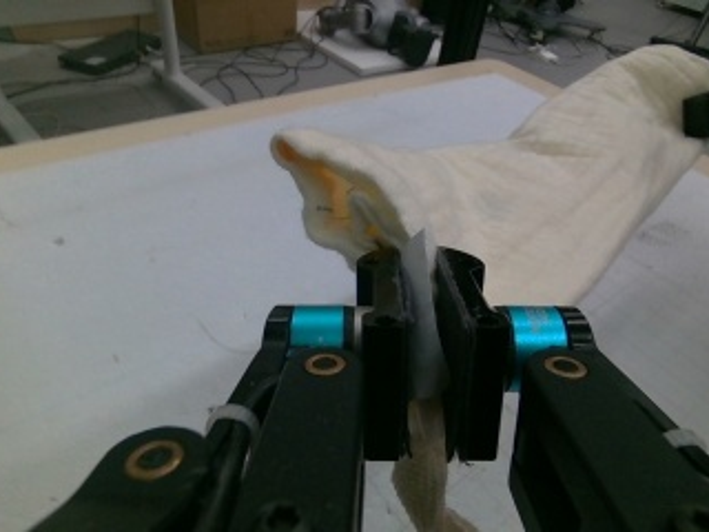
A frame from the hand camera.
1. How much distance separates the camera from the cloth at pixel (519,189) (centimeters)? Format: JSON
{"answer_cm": 18.1}
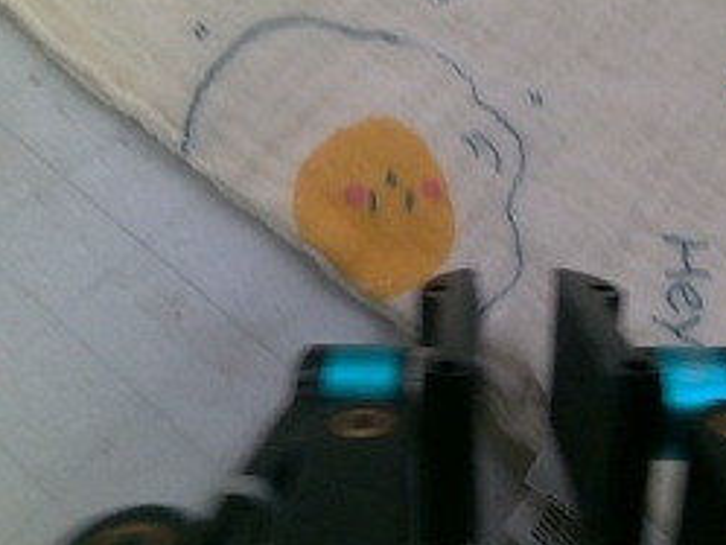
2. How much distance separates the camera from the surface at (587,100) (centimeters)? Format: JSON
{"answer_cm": 14.3}
